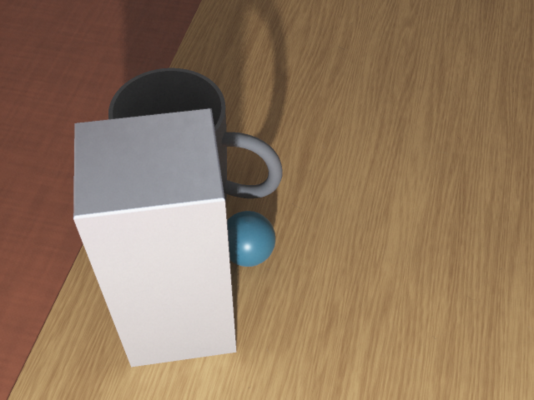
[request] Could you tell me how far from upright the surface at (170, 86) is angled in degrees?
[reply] 1°
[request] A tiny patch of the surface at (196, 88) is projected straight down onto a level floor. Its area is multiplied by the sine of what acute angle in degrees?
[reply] 1°
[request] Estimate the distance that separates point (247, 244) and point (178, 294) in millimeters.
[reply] 96 mm
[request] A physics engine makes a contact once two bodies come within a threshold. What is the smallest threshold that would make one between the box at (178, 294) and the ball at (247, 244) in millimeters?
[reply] 5 mm
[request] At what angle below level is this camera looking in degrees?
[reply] 54°
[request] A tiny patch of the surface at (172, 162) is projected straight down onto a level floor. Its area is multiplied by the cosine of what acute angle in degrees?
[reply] 0°
